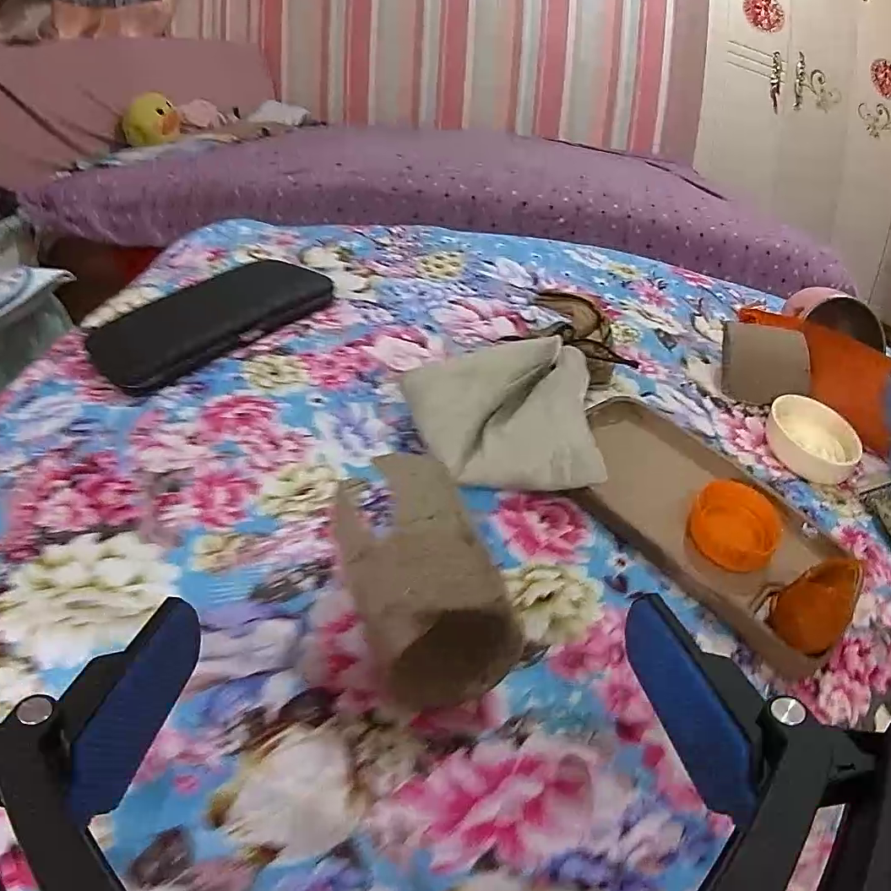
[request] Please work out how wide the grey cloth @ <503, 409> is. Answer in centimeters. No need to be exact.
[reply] 7 centimeters
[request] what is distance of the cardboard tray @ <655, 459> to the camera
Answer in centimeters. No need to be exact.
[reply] 21 centimeters
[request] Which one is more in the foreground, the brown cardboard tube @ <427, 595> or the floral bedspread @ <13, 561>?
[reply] the brown cardboard tube
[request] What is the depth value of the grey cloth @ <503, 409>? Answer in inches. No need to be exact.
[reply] 8 inches
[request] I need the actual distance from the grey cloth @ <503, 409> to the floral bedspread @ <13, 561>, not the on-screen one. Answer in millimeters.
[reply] 202 millimeters
